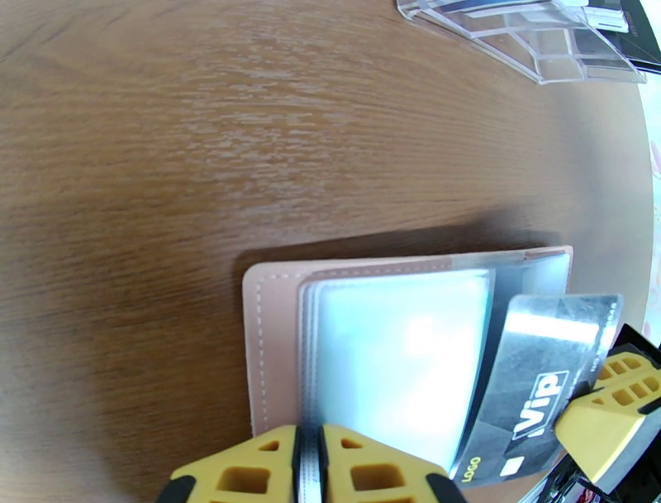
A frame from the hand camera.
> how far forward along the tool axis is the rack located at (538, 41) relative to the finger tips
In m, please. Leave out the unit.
0.102
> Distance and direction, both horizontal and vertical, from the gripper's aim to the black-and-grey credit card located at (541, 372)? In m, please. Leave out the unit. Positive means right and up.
(0.073, 0.009)
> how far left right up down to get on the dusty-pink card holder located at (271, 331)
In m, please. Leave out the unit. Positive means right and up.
(-0.013, 0.033)
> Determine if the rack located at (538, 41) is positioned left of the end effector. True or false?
false
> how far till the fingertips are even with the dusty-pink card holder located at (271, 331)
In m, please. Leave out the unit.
0.006
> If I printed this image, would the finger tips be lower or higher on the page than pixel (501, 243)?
lower
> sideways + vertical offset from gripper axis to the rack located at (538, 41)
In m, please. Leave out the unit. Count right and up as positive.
(0.114, 0.130)
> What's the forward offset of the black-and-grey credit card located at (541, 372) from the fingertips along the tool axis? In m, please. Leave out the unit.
0.006
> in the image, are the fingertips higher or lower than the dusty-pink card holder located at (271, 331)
lower
